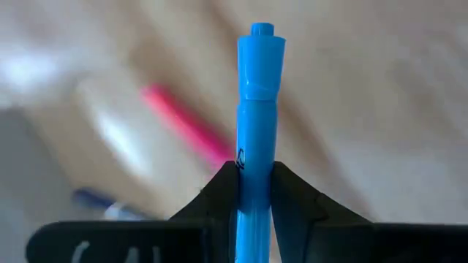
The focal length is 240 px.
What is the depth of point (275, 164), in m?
0.103
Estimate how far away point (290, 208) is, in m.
0.073
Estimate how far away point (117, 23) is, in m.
0.176
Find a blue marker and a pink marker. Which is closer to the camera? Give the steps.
Blue marker: pixel (260, 47), depth: about 8.5 cm
Pink marker: pixel (194, 130), depth: about 16.5 cm
Depths: 8.5 < 16.5
Answer: blue marker
